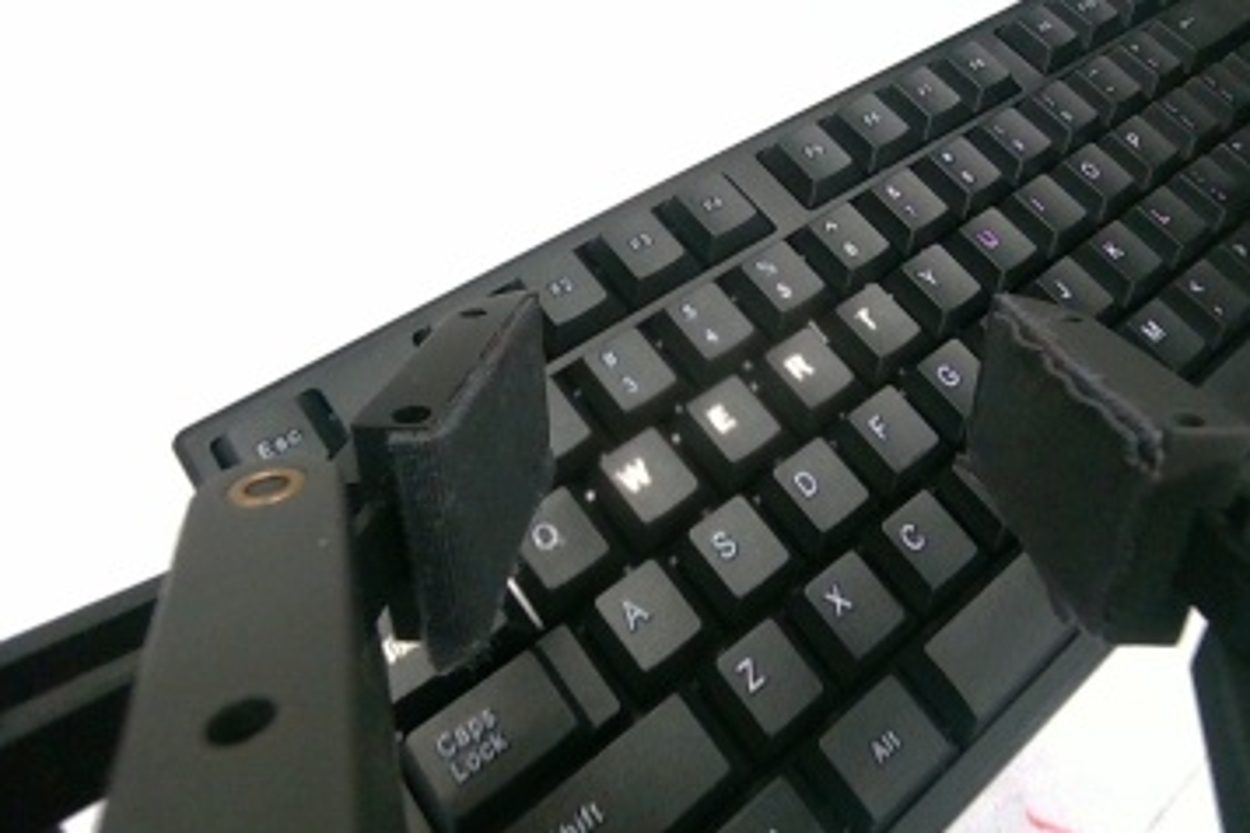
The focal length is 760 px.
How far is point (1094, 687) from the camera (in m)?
0.14
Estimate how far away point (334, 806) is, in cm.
4.4
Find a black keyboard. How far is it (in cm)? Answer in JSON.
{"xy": [786, 659], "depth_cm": 12.1}
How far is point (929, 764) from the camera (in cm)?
11.8
